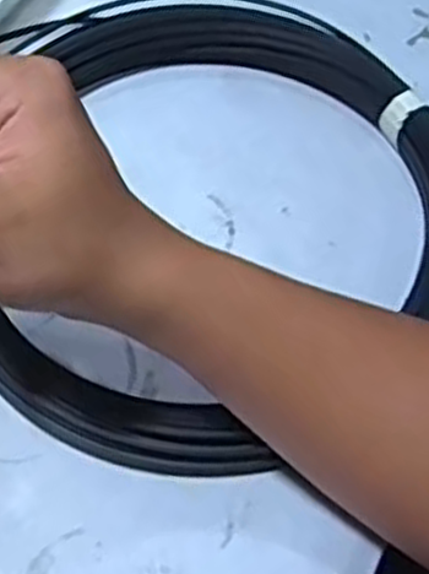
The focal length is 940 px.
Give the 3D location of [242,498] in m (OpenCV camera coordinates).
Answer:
(0.013, 0.096, 0.444)

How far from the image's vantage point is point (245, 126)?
1.840 ft

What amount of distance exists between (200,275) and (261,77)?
26.3 centimetres

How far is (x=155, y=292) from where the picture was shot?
0.344 meters

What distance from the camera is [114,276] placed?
13.20 inches

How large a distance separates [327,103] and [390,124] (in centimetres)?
5.1

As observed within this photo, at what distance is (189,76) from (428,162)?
162 millimetres

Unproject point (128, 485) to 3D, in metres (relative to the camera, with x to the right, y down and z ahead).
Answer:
(-0.040, 0.090, 0.447)

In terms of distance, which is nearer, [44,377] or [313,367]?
[313,367]

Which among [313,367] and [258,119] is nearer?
[313,367]

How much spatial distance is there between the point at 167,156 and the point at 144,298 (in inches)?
8.54

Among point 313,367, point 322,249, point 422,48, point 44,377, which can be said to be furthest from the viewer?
point 422,48

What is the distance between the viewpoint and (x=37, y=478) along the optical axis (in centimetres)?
44.9

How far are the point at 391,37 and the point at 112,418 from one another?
12.66 inches

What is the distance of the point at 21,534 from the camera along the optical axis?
0.436m

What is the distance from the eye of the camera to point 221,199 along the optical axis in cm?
53.4

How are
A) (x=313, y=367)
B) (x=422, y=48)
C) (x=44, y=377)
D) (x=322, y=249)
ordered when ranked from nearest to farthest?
(x=313, y=367), (x=44, y=377), (x=322, y=249), (x=422, y=48)

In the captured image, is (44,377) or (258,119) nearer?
(44,377)

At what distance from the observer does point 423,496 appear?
0.378 m

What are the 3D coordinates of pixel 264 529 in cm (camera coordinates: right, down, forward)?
(2.3, 10.8, 43.7)

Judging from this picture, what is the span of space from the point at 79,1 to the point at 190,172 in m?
0.158

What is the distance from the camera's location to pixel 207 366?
37.0cm

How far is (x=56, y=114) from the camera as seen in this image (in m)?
0.323
